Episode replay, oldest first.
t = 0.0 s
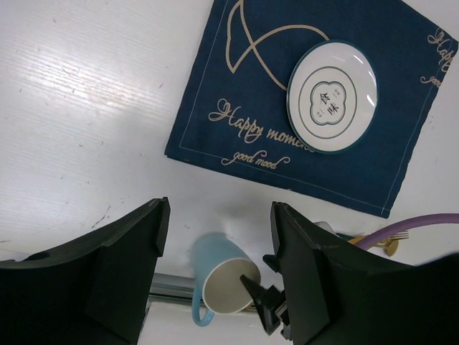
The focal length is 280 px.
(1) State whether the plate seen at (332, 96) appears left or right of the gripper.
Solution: right
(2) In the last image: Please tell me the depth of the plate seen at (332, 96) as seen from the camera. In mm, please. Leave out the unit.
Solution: 469
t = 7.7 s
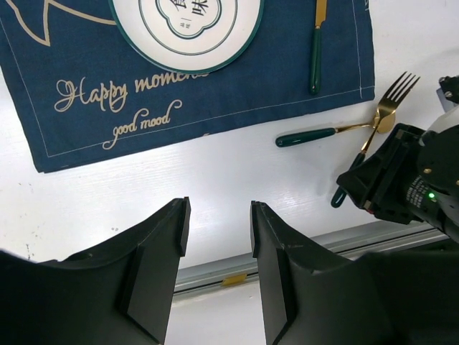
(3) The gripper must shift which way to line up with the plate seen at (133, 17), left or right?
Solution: left
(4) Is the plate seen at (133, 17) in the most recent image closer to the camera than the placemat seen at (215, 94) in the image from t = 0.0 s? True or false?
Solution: true
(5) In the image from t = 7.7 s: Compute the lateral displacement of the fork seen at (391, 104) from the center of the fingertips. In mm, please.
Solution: 235 to the right
